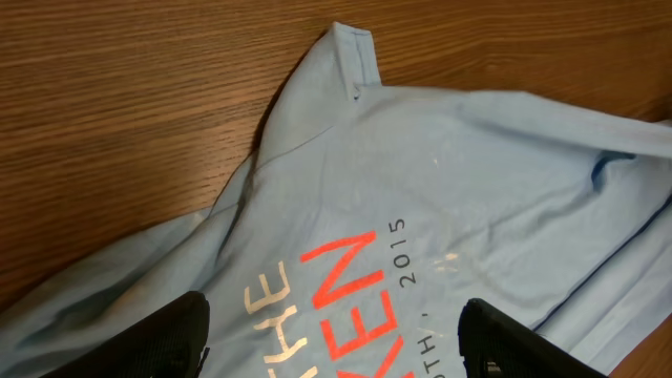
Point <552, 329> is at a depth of 32 cm.
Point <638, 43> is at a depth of 39 cm.
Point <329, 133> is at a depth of 24 cm.
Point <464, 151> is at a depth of 28 cm.
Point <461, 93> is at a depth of 28 cm.
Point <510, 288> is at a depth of 30 cm.
